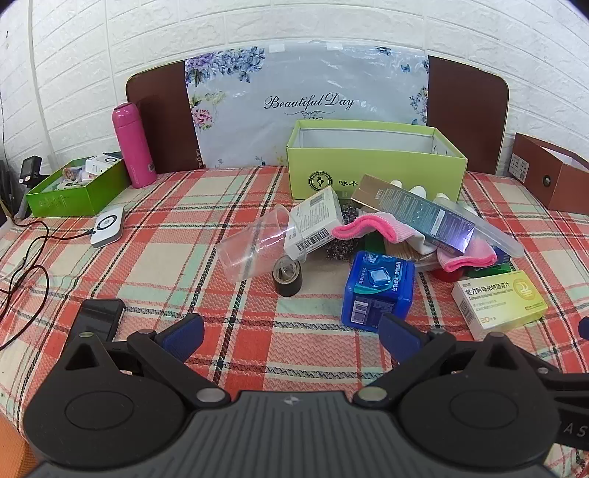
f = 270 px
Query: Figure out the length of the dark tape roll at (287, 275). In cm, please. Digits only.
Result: 4.5
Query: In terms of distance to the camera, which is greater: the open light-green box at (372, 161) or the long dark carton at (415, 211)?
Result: open light-green box
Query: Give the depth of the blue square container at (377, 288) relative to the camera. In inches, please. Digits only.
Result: 8.3
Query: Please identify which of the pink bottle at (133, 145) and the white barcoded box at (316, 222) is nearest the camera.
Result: white barcoded box
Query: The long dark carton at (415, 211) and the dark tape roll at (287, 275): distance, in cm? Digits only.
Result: 15.6
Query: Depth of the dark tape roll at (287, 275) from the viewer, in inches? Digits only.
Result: 11.1
